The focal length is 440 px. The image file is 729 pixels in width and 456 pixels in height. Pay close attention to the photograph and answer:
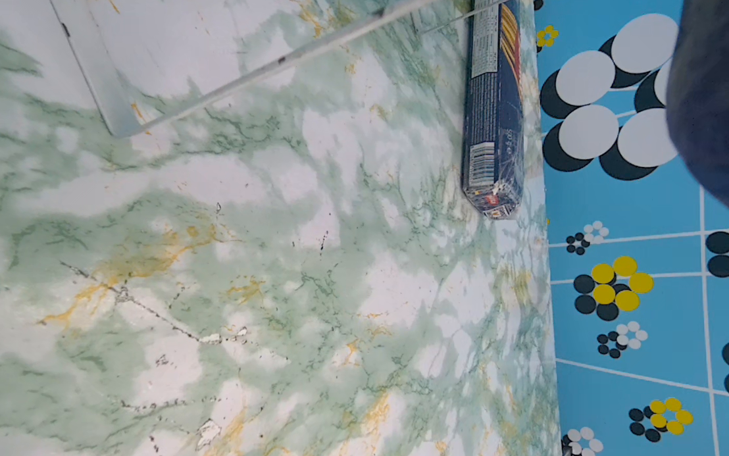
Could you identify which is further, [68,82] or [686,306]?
[686,306]

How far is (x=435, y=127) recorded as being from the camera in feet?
1.278

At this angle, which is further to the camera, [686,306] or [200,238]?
[686,306]

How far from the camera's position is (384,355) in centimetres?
29.2

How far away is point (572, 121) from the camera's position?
2.503 feet

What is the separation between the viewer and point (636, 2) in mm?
733

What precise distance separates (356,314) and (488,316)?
0.778 ft

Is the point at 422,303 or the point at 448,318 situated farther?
the point at 448,318

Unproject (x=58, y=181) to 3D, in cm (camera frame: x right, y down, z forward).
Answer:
(-10.0, -1.5, 13.2)

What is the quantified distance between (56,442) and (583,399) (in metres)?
0.762

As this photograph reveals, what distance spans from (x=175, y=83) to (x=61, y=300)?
91mm

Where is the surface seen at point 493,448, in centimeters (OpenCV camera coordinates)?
(12.3, 20.2, 44.5)

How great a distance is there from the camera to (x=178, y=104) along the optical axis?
174 mm

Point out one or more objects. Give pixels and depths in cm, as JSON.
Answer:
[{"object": "navy Barilla box", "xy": [491, 93], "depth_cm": 44.3}]

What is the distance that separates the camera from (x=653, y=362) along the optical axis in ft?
2.254

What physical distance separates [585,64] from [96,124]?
0.776 m

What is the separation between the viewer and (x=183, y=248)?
0.170 m

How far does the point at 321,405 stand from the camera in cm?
23.3
